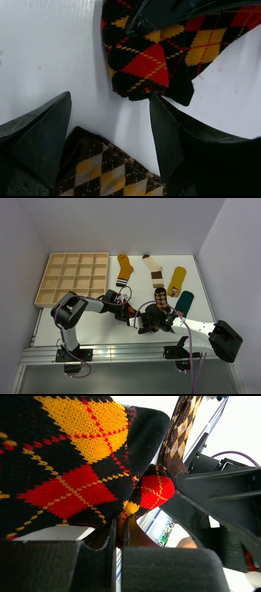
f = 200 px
The distance separating the brown argyle sock at pixel (102, 180) from the fingertips is 8.7 cm.
